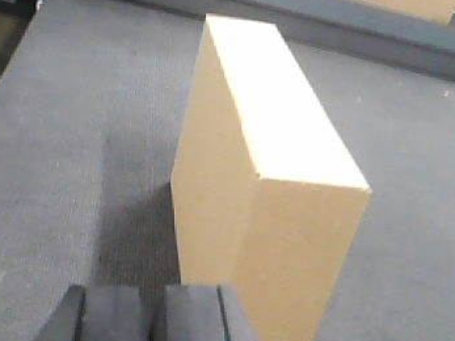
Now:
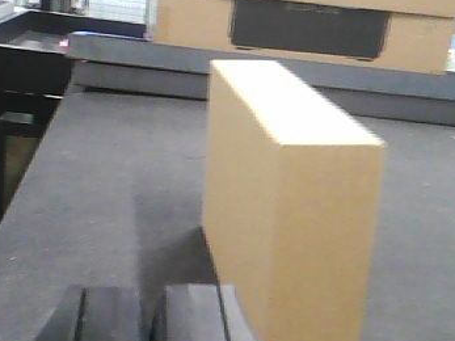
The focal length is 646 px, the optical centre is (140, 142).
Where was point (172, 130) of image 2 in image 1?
[157, 53]
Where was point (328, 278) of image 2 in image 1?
[284, 307]
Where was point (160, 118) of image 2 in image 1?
[147, 36]
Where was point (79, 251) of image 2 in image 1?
[39, 201]
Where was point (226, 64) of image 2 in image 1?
[219, 28]
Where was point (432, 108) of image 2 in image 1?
[428, 56]
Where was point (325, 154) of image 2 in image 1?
[304, 193]
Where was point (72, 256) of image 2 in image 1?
[31, 207]
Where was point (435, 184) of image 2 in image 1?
[414, 150]
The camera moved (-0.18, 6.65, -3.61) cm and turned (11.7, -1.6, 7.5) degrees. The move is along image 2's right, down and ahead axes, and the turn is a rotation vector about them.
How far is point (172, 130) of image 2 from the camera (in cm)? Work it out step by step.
Match in image 1: (157, 53)
Lens distortion: small
Without the rotation = (157, 53) rotated by (-11.7, 1.6, -7.5) degrees = (172, 183)
Disparity in y = 183 − 130 = 53 px
Pixels from centre = 183 − 142 = 41 px
Depth = (focal length × move down − pixels from centre × move ahead) ÷ disparity = (646 × 6.65 − 41 × (-3.61)) ÷ 53 = (4295.9 − (-148.01)) ÷ 53 = 4443.91 ÷ 53 = 83.8 cm
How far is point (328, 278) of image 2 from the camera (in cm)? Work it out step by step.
Match in image 1: (284, 307)
Lens distortion: small
Without the rotation = (284, 307) rotated by (-11.7, 1.6, -7.5) degrees = (346, 435)
Disparity in y = 435 − 278 = 157 px
Pixels from centre = 435 − 142 = 293 px
Depth = (focal length × move down − pixels from centre × move ahead) ÷ disparity = (646 × 6.65 − 293 × (-3.61)) ÷ 157 = (4295.9 − (-1057.73)) ÷ 157 = 5353.63 ÷ 157 = 34.1 cm
